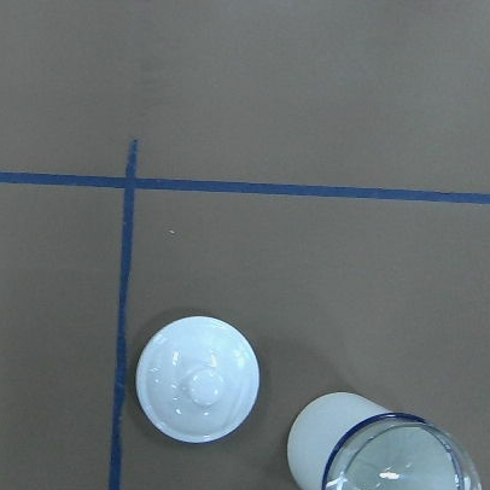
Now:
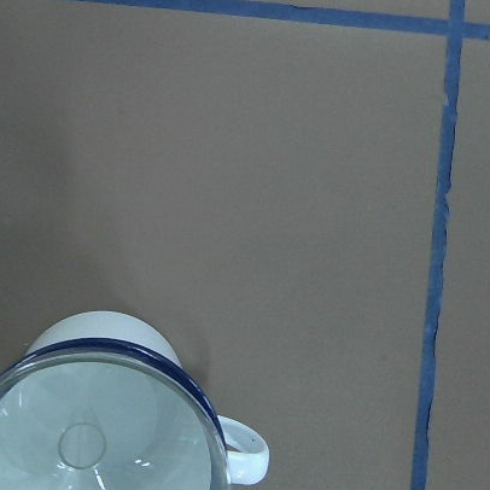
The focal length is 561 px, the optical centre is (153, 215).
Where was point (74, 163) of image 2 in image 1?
[316, 297]
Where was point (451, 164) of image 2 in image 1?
out of view
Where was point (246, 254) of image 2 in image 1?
[424, 349]
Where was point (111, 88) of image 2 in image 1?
[335, 249]
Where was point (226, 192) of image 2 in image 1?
[409, 310]
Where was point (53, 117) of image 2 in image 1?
[302, 269]
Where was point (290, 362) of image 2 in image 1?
[456, 417]
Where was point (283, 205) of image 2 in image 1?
[443, 316]
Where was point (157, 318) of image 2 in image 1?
[373, 393]
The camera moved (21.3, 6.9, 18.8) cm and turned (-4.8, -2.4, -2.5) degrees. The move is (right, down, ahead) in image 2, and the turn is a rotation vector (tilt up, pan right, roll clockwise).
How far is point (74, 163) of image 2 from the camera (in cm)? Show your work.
Same point in image 1: (316, 297)
Lens distortion: small
Without the rotation = (316, 297) rotated by (4.8, 2.4, 2.5) degrees = (337, 258)
Disparity in x = 337 − 74 = 263 px
Pixels from centre = 337 − 153 = 184 px
Depth = (focal length × move right − pixels from centre × move ahead) ÷ disparity = (561 × 21.3 − 184 × 18.8) ÷ 263 = (11949.3 − 3459.2) ÷ 263 = 8490.1 ÷ 263 = 32.3 cm
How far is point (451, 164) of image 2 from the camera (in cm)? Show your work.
Same point in image 1: out of view, so can't triangulate
Estimated depth ≈ 33.5 cm
